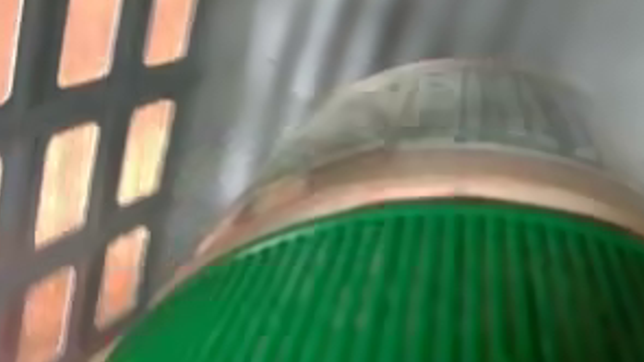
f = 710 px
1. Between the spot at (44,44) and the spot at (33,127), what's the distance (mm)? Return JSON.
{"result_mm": 16}
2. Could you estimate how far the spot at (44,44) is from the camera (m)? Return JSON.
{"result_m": 0.130}
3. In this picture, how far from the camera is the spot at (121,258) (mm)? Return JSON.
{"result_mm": 184}
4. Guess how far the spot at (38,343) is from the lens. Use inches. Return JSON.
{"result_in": 6.7}
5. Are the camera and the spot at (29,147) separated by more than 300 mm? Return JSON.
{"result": false}
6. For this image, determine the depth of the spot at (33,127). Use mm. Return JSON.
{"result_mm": 137}
